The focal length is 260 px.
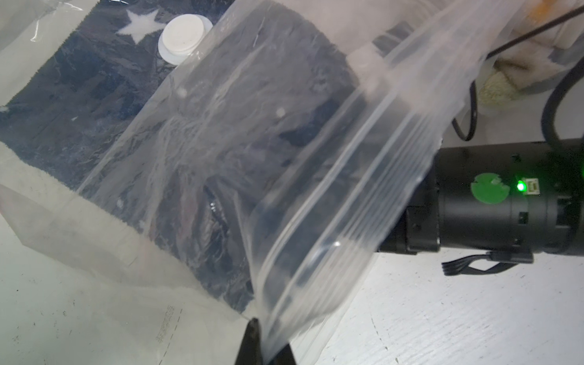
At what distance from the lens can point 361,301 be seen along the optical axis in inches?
10.28

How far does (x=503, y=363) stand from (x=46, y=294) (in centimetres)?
45.6

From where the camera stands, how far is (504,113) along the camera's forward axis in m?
0.296

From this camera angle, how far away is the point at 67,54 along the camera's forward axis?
27.2cm

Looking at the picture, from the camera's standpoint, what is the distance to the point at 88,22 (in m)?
0.282

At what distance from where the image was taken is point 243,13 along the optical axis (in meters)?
0.271

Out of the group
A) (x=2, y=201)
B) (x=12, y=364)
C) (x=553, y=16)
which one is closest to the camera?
(x=553, y=16)

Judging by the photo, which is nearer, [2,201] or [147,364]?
[147,364]

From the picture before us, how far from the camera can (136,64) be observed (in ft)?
0.877

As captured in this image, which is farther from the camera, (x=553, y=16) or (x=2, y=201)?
(x=2, y=201)

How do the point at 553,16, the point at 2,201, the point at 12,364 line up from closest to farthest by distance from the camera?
1. the point at 553,16
2. the point at 12,364
3. the point at 2,201

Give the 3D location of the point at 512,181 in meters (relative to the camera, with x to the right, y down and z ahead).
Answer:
(0.105, 0.000, 0.137)

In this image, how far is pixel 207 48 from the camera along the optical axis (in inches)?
10.23

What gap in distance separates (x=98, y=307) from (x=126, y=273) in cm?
4.6

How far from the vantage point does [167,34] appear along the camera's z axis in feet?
0.859

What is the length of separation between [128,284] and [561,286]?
415mm

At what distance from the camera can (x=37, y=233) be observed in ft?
0.926

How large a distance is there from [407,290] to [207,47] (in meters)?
0.296

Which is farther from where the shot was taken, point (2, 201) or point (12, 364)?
point (2, 201)

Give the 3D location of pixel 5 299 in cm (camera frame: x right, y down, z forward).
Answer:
(-32.4, 12.3, 26.8)

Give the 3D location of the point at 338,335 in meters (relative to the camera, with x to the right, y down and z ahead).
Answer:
(0.042, 0.135, 0.255)

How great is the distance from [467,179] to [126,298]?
1.026 ft

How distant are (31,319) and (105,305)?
0.290 ft
